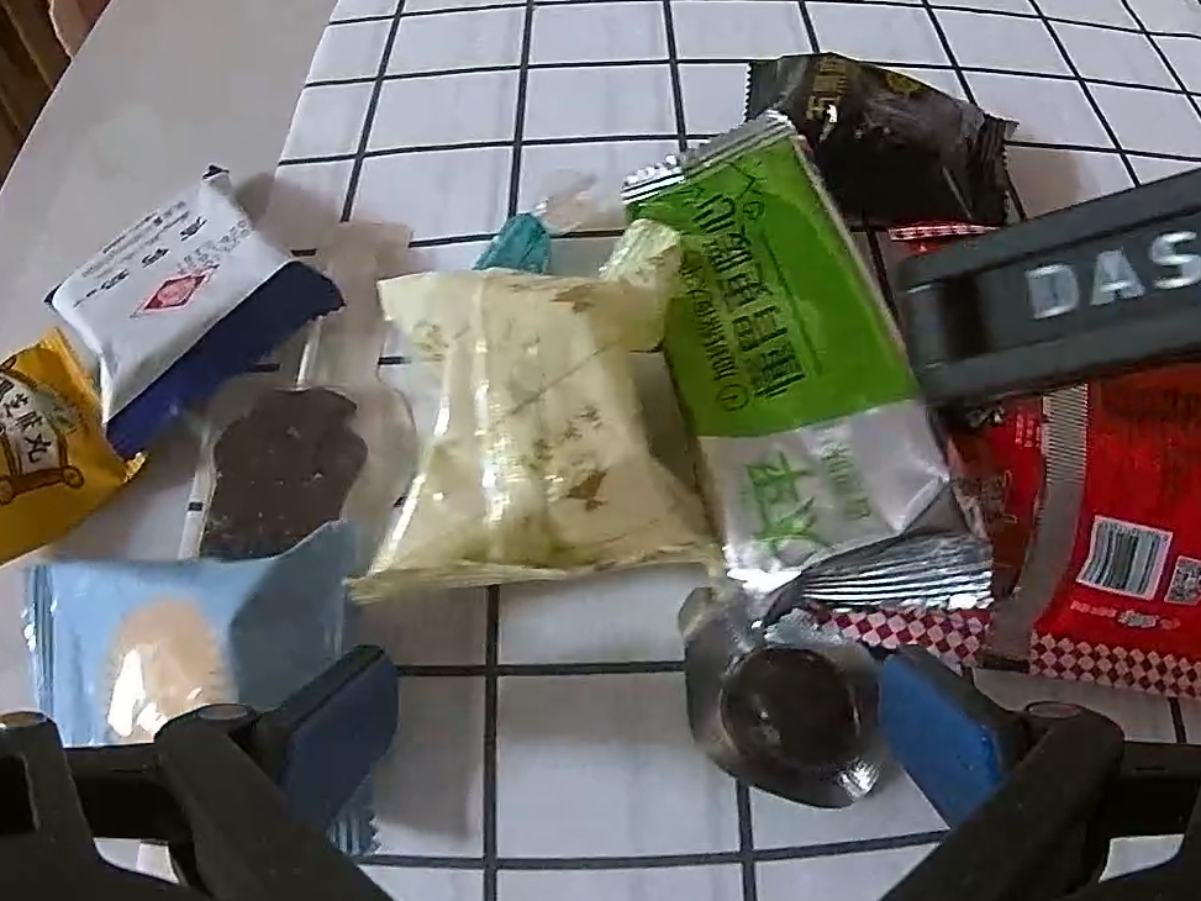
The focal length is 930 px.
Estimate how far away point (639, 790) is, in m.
0.165
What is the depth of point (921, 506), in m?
0.160
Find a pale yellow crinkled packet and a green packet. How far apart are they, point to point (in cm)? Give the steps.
Pale yellow crinkled packet: pixel (542, 478), depth ≈ 16.2 cm
Green packet: pixel (817, 449), depth ≈ 17.2 cm
Offset across the image ≈ 5.1 cm
Depth offset = 17.2 − 16.2 = 1.0 cm
Straight-line distance = √(offset across the image² + depth offset²) = √(5.1² + 1.0²) = 5.2 cm
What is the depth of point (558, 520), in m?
0.163
